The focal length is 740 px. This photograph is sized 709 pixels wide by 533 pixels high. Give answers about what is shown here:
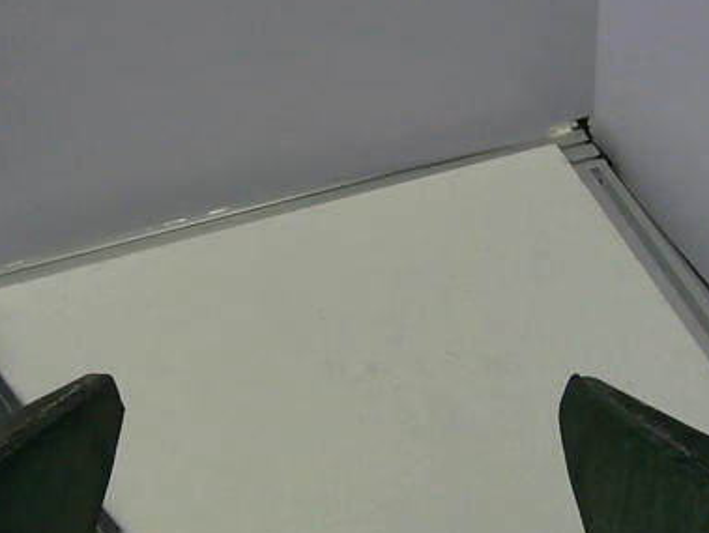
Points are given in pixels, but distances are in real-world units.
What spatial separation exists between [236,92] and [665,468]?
665 millimetres

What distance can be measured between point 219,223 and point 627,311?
1.376 ft

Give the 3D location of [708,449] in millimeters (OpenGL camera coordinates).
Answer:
(47, -25, -99)

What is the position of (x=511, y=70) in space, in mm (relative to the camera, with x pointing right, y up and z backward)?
(158, 197, -751)

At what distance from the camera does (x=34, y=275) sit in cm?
77.5

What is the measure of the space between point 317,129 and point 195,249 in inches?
6.88

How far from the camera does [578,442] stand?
0.446ft

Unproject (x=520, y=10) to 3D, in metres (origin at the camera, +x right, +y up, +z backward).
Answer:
(0.158, 0.243, -0.709)

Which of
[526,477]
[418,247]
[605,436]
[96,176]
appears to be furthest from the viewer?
[96,176]

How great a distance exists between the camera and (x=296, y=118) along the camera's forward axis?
0.749 meters

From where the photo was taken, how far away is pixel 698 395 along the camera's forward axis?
52.0cm

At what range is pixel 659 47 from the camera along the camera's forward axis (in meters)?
0.621

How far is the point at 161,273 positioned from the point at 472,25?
15.17 inches

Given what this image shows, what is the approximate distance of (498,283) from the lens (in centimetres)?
63.4

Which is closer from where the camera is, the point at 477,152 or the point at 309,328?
the point at 309,328

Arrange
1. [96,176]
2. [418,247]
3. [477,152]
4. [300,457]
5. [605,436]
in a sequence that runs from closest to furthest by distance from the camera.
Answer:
[605,436], [300,457], [418,247], [96,176], [477,152]

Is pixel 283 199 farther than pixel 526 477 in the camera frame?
Yes

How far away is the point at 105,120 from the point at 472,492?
0.486 meters

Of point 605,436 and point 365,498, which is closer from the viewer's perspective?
point 605,436

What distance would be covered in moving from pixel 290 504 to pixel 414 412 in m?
0.113

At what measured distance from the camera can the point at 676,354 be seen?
549 millimetres

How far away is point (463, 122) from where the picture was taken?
0.784 m

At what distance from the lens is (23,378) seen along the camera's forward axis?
65.3 centimetres
